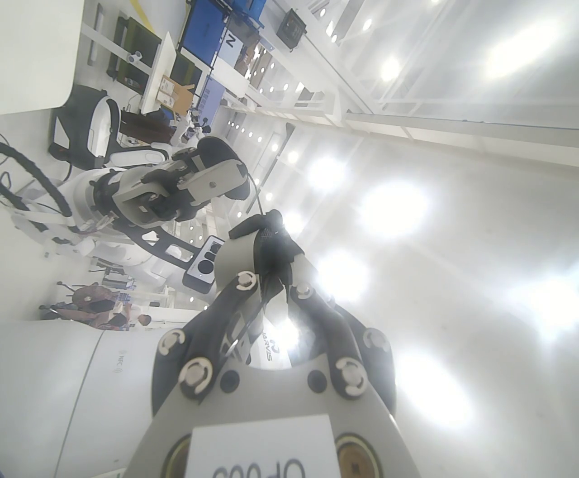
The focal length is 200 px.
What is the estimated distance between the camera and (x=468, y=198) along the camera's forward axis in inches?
117.51

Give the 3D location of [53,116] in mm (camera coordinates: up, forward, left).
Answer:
(983, 1636, 1829)

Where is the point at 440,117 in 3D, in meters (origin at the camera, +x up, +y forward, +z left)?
(2.037, 3.444, -2.761)

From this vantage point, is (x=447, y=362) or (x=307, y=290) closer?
(x=307, y=290)

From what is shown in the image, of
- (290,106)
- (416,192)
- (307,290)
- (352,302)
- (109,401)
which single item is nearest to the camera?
(307,290)

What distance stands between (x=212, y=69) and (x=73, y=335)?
23.156ft

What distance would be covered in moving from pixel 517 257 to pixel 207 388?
3.78 m

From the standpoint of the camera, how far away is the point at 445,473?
2485mm

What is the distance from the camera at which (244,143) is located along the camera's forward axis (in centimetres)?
755.3

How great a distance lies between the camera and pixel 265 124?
7.20 meters

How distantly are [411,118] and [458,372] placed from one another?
4.03m

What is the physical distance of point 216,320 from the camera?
0.08 metres

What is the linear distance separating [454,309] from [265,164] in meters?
6.19

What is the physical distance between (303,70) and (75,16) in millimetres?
6175

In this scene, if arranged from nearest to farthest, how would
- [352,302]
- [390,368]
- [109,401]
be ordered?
1. [390,368]
2. [109,401]
3. [352,302]

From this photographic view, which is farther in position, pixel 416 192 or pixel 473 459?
pixel 416 192

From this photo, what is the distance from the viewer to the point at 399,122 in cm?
380.7

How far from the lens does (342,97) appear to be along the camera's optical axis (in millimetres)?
4942

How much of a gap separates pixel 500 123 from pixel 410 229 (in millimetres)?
1762

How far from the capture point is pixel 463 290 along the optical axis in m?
2.77

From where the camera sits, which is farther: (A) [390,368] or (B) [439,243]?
(B) [439,243]

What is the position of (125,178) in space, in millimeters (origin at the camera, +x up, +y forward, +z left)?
(56, 193, 146)

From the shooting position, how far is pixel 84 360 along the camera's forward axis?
1.055 feet
